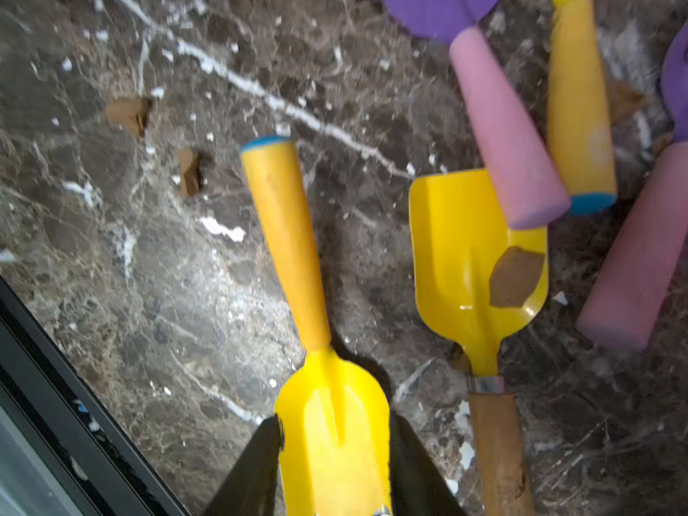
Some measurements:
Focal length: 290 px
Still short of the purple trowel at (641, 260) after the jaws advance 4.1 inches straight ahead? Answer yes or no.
no

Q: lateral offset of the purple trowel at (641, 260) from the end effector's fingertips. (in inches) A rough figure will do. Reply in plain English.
Centering the tool tip on the purple trowel at (641, 260) calls for a sideways translation of 6 inches right.

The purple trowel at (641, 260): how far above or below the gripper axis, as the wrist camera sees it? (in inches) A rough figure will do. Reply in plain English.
The TCP, moving up or down in the tool frame to center on the purple trowel at (641, 260), needs to go 1 inch up.

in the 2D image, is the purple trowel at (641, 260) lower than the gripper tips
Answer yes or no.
No.

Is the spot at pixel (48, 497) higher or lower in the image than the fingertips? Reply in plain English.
The spot at pixel (48, 497) is lower in the image.

